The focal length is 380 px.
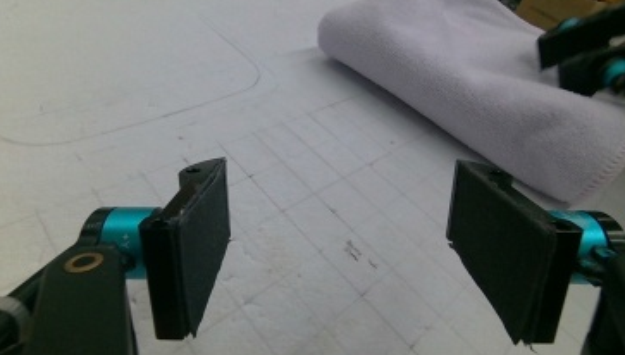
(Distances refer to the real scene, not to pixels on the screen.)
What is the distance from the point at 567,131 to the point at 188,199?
0.622ft

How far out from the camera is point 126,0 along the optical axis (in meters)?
0.263

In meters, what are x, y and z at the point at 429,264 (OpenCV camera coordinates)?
(0.050, 0.037, 0.161)

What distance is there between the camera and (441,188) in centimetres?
19.8

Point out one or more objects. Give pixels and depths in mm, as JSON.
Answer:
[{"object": "towel", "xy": [470, 71], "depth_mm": 215}]

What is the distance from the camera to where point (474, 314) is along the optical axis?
0.149 m

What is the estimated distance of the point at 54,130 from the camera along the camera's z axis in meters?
0.163

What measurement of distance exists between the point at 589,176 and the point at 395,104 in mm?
113

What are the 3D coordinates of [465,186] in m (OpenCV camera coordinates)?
(0.039, 0.002, 0.097)

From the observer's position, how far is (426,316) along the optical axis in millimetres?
143

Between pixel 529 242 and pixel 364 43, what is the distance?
185 millimetres

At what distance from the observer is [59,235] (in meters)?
0.130

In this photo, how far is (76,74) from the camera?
0.193 meters

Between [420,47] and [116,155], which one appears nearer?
[116,155]

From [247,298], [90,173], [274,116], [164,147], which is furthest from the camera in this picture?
[274,116]

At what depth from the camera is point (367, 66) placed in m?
0.235

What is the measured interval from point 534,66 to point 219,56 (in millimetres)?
217

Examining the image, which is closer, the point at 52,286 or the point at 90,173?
the point at 52,286
